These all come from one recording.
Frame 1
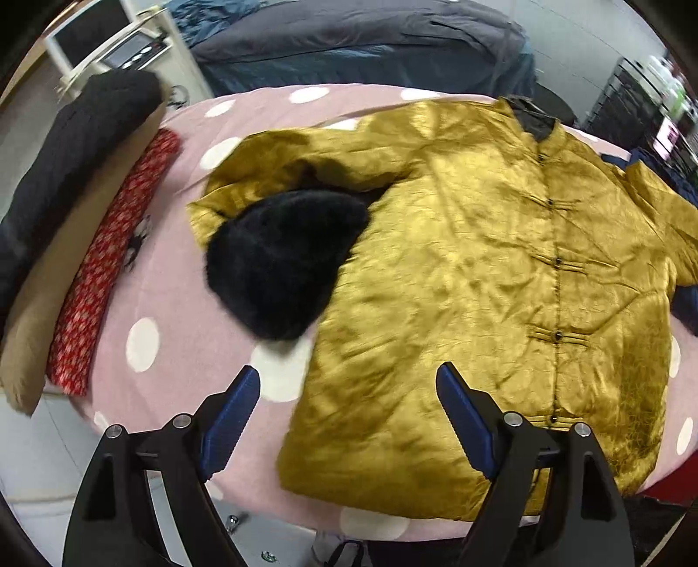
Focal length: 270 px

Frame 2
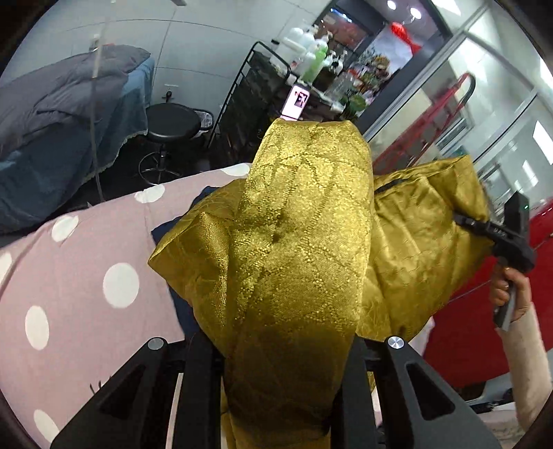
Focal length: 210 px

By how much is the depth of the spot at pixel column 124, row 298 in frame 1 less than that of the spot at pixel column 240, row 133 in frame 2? 609 millimetres
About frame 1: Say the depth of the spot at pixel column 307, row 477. 179 millimetres
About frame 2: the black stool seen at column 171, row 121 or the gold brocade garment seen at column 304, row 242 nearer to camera the gold brocade garment
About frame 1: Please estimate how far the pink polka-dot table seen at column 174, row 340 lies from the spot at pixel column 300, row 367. 157 millimetres
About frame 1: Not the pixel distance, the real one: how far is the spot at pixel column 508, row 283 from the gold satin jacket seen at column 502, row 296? 17 millimetres
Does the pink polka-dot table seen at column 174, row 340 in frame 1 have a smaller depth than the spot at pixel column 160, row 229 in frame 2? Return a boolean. true
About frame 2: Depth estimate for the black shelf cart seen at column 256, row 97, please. 763 millimetres
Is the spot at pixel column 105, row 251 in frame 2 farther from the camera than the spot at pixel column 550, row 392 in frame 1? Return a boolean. true
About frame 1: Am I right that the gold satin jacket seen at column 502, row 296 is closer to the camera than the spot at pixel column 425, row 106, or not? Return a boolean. true
